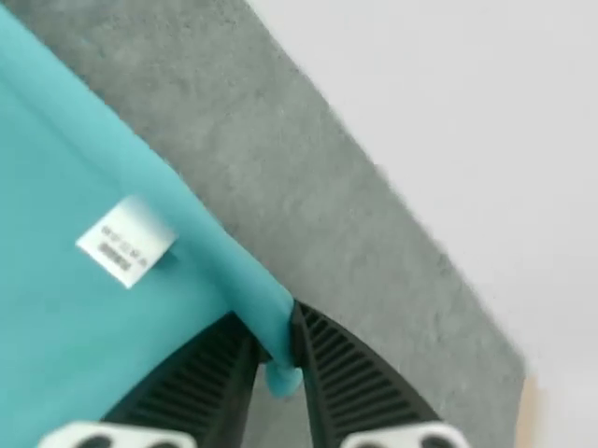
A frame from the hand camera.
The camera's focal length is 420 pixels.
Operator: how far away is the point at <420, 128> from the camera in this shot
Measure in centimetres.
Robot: 32 cm
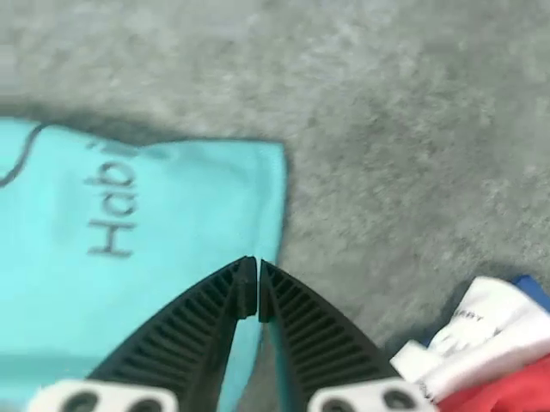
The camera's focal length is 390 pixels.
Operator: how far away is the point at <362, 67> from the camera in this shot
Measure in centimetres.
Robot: 17 cm
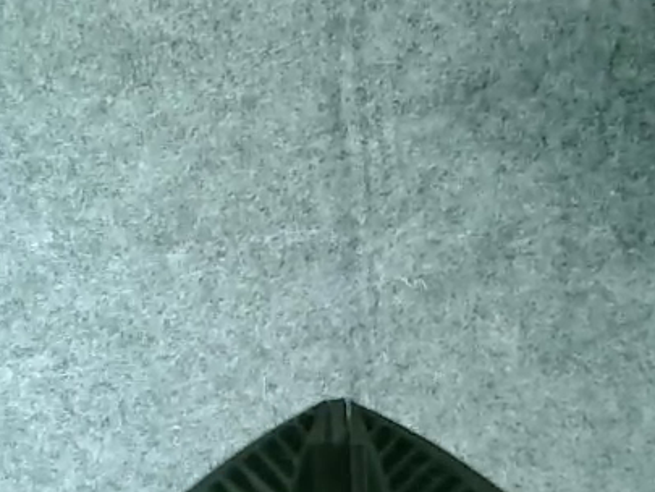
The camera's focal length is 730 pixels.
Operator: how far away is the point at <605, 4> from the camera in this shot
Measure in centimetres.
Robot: 19 cm
